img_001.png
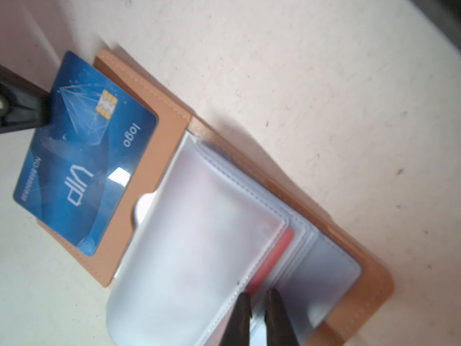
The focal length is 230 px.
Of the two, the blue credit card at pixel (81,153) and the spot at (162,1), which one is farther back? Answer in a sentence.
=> Between the blue credit card at pixel (81,153) and the spot at (162,1), the object deeper in the scene is the blue credit card at pixel (81,153).
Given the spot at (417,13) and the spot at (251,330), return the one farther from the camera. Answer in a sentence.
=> Ranking the spot at (417,13) and the spot at (251,330) by depth, the farther comes out as the spot at (251,330).
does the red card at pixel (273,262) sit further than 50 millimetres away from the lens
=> yep
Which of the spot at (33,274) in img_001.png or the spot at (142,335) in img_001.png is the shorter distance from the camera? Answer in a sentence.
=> The nearer to the camera, of the spot at (33,274) in img_001.png and the spot at (142,335) in img_001.png, is the spot at (142,335) in img_001.png.
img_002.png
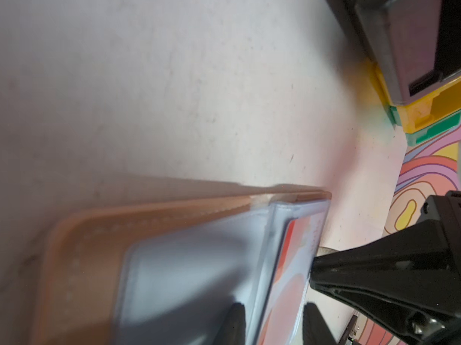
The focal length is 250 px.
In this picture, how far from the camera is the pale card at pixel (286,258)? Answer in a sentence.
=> The pale card at pixel (286,258) has a depth from the camera of 119 millimetres.
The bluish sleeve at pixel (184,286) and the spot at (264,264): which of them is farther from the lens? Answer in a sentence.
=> In terms of distance to the camera, between the bluish sleeve at pixel (184,286) and the spot at (264,264) the larger belongs to the spot at (264,264).
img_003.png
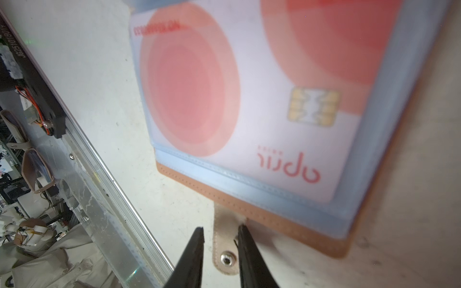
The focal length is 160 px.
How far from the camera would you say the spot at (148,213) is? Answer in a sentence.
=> From the lens, the spot at (148,213) is about 174 millimetres away.
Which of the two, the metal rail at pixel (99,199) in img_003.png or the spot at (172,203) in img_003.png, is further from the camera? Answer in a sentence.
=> When the metal rail at pixel (99,199) in img_003.png and the spot at (172,203) in img_003.png are compared by camera distance, the farther is the metal rail at pixel (99,199) in img_003.png.
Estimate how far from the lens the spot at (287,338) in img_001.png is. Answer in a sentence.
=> The spot at (287,338) in img_001.png appears at a camera distance of 67 millimetres.
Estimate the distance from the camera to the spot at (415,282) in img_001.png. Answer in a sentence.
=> The estimated depth of the spot at (415,282) in img_001.png from the camera is 75 millimetres.
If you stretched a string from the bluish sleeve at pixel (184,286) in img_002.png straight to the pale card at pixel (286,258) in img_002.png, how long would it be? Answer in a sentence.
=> In the real scene, the bluish sleeve at pixel (184,286) in img_002.png and the pale card at pixel (286,258) in img_002.png are separated by 60 millimetres, point to point.
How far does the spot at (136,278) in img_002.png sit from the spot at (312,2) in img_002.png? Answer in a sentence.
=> The spot at (136,278) in img_002.png lies at a distance from the spot at (312,2) in img_002.png of about 103 millimetres.
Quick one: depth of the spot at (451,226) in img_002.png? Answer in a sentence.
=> From where the picture was taken, the spot at (451,226) in img_002.png is about 126 millimetres away.
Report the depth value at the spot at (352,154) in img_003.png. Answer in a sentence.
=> The depth of the spot at (352,154) in img_003.png is 44 millimetres.
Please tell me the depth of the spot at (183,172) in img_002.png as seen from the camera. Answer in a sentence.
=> The image puts the spot at (183,172) in img_002.png at a depth of 69 millimetres.
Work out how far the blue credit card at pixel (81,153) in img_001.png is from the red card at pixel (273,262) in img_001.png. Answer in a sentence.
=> The 3D distance between the blue credit card at pixel (81,153) in img_001.png and the red card at pixel (273,262) in img_001.png comes to 106 millimetres.
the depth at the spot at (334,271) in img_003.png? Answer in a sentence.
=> As far as I can tell, the spot at (334,271) in img_003.png is 72 millimetres from the camera.
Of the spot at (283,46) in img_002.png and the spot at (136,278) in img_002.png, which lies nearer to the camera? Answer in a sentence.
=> Of the spot at (283,46) in img_002.png and the spot at (136,278) in img_002.png, the shallower in depth is the spot at (136,278) in img_002.png.
